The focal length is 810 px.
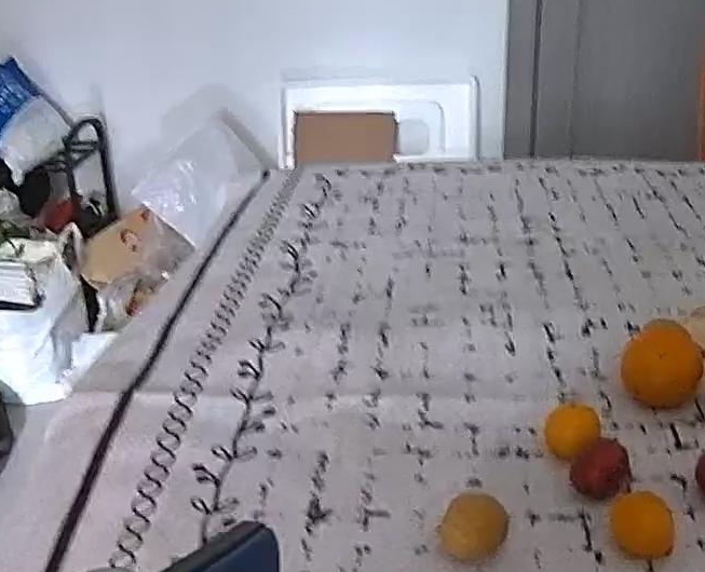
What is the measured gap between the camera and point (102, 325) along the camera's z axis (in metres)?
1.83

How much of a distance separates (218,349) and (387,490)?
0.483ft

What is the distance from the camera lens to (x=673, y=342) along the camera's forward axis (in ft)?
1.16

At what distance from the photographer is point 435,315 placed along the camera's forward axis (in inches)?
17.30

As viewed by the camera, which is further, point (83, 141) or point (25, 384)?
point (83, 141)

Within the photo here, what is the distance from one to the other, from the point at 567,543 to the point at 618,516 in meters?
0.02

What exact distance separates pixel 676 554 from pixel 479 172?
0.44 meters

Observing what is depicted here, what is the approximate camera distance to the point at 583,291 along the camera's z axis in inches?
17.88

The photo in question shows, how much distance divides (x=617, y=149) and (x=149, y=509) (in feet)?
5.75

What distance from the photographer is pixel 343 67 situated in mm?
1862

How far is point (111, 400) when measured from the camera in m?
0.39

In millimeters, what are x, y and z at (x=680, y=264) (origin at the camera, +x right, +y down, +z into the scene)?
(206, -15, 477)

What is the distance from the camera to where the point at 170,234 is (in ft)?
6.09

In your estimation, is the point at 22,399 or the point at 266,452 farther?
the point at 22,399

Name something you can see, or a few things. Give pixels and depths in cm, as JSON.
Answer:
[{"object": "rack", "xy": [86, 143], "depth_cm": 191.6}]

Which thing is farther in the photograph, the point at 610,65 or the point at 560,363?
the point at 610,65

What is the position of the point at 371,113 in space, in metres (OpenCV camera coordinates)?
(0.036, -0.400, 1.856)

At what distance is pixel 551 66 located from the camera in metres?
1.80
